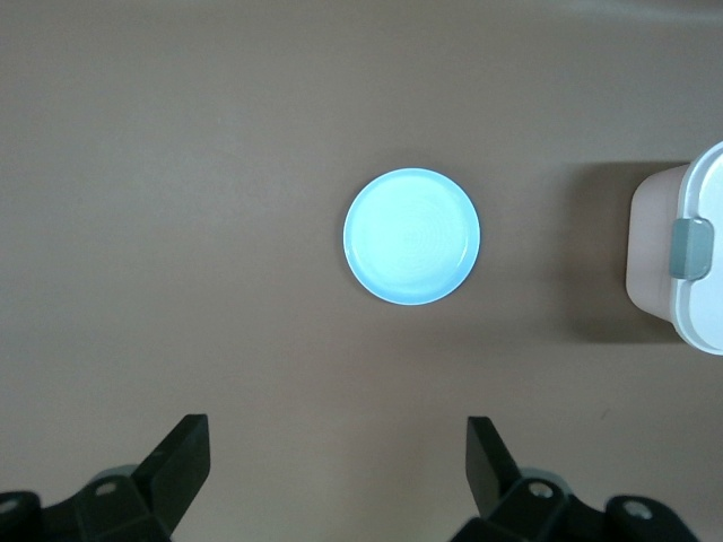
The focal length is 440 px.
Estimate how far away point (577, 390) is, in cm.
64.5
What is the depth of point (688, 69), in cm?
59.2
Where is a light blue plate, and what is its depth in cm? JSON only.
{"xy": [412, 225], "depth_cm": 60.9}
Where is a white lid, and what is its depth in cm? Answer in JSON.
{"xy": [696, 251], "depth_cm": 46.4}
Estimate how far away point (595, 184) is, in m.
0.610
